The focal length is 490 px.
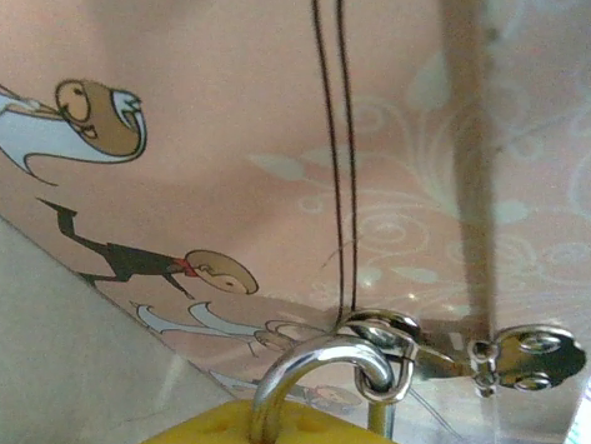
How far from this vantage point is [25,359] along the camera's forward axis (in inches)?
3.08

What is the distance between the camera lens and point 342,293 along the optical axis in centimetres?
8.0

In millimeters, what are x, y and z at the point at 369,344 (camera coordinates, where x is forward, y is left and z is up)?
(80, -12, -20)

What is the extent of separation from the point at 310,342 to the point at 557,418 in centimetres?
6.3

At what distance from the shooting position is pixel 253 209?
2.57 inches

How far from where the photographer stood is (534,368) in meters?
0.088

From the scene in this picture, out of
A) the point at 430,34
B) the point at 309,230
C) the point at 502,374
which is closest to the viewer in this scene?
the point at 430,34

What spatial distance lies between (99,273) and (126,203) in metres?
0.026

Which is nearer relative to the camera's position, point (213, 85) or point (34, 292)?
point (213, 85)

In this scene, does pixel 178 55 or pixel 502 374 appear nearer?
pixel 178 55

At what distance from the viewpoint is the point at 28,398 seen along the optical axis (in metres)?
0.078

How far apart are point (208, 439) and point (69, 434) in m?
0.032

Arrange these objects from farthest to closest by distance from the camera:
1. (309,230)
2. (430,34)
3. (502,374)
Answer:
(502,374) → (309,230) → (430,34)

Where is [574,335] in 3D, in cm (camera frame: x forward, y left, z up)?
(7.7, -4.3, -1.7)

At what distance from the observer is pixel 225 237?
0.072 metres

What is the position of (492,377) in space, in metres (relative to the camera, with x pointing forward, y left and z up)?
(0.093, -0.037, -0.029)

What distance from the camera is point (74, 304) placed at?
0.089 metres

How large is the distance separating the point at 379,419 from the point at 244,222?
49 millimetres

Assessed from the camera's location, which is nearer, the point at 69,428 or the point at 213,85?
the point at 213,85

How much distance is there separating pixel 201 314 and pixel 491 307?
53mm

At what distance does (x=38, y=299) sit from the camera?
0.081 meters

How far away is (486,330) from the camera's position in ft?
0.267

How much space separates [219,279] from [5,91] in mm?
43
